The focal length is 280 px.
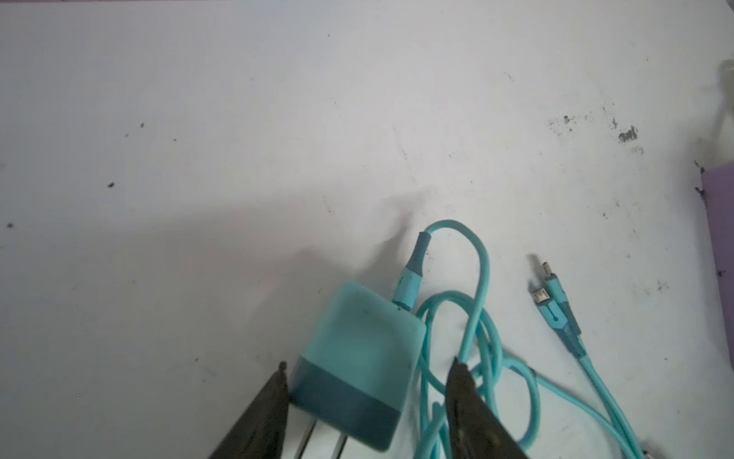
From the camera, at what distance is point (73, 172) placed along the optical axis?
0.389 feet

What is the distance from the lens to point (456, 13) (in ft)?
0.71

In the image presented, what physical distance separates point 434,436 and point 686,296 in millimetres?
216

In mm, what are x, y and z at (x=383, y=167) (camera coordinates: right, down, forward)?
(9, -33, 160)

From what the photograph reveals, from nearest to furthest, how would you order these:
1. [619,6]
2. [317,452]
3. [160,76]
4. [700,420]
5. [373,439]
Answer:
[373,439]
[317,452]
[160,76]
[700,420]
[619,6]

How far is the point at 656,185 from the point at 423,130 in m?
0.20

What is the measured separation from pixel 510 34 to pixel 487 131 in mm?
100

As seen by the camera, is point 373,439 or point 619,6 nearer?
point 373,439

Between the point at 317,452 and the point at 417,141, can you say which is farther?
the point at 417,141

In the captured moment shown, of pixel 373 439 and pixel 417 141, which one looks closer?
pixel 373 439

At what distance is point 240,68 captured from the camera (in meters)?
0.15

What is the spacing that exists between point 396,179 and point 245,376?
0.11 m

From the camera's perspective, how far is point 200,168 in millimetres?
132

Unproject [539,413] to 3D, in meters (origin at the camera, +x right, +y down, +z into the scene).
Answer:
(0.085, 0.085, 0.143)

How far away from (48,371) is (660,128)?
41.7cm

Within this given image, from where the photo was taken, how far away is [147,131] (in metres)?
0.13

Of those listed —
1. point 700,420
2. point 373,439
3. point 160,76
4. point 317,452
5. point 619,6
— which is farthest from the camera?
point 619,6

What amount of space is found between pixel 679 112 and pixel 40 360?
460mm

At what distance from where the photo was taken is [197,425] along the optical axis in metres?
0.11

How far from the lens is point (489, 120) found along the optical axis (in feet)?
0.63

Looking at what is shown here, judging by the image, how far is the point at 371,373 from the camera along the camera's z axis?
0.10m

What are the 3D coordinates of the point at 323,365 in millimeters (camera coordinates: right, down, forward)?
(-14, 42, 95)

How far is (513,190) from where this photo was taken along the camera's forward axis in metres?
0.18
